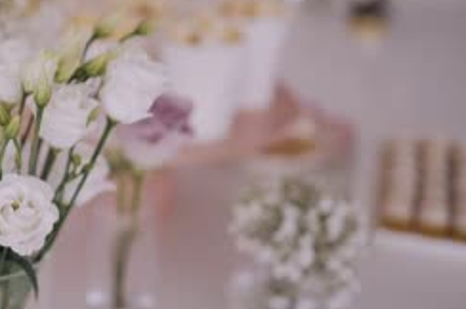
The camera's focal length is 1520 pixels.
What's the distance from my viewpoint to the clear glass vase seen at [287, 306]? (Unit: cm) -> The clear glass vase seen at [287, 306] sits about 122.1 centimeters away.
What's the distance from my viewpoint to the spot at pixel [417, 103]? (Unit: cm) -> The spot at pixel [417, 103] sits about 177.2 centimeters away.
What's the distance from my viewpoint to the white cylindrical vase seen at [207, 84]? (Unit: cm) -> The white cylindrical vase seen at [207, 84] sits about 141.2 centimeters away.
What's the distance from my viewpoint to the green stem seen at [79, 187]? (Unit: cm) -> The green stem seen at [79, 187] sits about 99.2 centimeters away.
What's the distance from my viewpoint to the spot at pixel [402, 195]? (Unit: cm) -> The spot at pixel [402, 195] sits about 143.5 centimeters away.
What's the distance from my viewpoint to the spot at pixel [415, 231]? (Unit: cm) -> The spot at pixel [415, 231] sits about 138.9 centimeters away.
